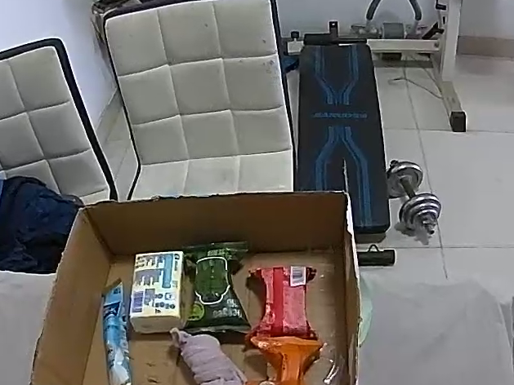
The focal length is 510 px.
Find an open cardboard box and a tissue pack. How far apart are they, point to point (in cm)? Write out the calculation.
Open cardboard box: pixel (69, 297), depth ≈ 54.2 cm
Tissue pack: pixel (158, 303), depth ≈ 55.0 cm
Offset across the image ≈ 10.4 cm
Depth offset = 55.0 − 54.2 = 0.8 cm
Total distance = √(offset across the image² + depth offset²) = √(10.4² + 0.8²) = 10.4 cm
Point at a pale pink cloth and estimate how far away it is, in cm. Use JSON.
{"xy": [214, 365], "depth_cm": 51.1}
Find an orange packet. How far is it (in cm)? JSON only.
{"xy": [286, 365], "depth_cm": 48.7}
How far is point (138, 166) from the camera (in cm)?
121.4
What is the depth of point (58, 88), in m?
0.977
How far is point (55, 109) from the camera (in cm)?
101.1
